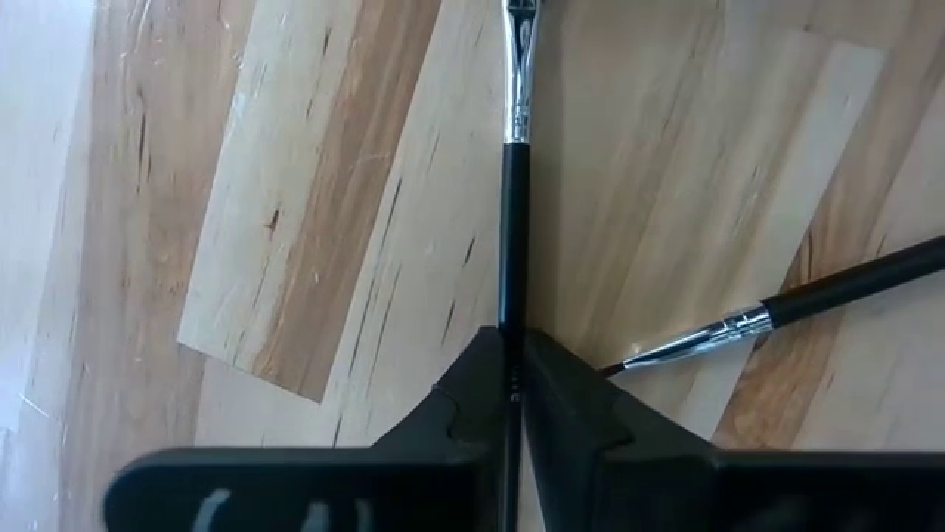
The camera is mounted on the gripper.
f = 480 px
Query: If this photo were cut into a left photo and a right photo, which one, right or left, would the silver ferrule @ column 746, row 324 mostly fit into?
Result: right
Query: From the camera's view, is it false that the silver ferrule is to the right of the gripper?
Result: no
